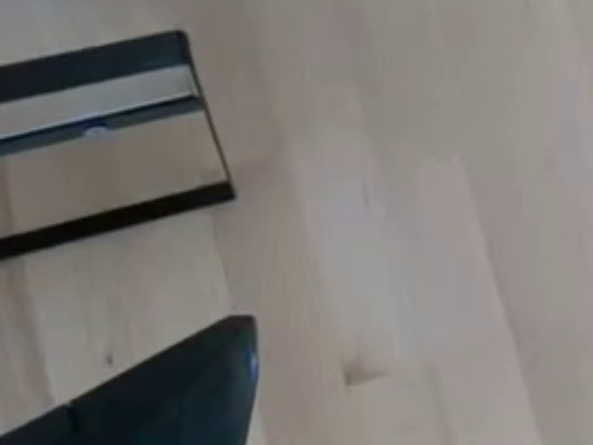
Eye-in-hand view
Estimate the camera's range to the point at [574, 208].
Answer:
39.4 cm
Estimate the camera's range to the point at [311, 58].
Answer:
40.6 cm
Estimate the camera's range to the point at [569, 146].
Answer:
40.0 cm
